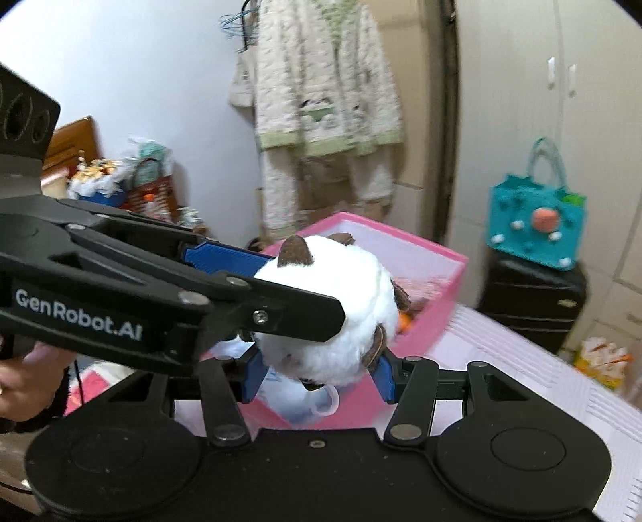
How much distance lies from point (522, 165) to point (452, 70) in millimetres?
393

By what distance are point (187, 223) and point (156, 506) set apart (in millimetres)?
1149

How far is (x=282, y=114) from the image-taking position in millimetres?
773

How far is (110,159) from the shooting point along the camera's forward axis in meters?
0.973

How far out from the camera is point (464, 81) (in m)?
0.723

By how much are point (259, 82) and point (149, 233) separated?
83.3cm

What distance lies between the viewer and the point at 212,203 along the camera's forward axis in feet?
4.647

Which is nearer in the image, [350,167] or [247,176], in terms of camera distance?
[350,167]

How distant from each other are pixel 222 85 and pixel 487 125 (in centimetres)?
115.6

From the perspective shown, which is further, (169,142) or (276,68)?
(169,142)

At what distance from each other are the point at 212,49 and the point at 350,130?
2.691ft

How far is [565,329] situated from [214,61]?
1745 mm

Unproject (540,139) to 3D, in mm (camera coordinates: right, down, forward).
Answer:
(676, -419, 635)

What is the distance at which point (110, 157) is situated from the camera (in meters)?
0.969

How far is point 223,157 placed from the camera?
1.343 meters

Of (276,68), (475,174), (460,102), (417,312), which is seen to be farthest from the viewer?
(475,174)

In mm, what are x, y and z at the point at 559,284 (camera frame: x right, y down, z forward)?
(693, 14, 644)

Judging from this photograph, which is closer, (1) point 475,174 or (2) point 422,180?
(1) point 475,174

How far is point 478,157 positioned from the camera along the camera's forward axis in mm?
832

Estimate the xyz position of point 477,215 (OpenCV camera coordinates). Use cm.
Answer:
(57.5, -22.5, 94.0)

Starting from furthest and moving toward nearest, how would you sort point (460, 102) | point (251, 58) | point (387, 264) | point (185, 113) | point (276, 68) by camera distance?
point (185, 113)
point (251, 58)
point (460, 102)
point (276, 68)
point (387, 264)

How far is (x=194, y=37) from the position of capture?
3.057 ft

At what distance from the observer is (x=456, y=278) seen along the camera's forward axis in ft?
1.032
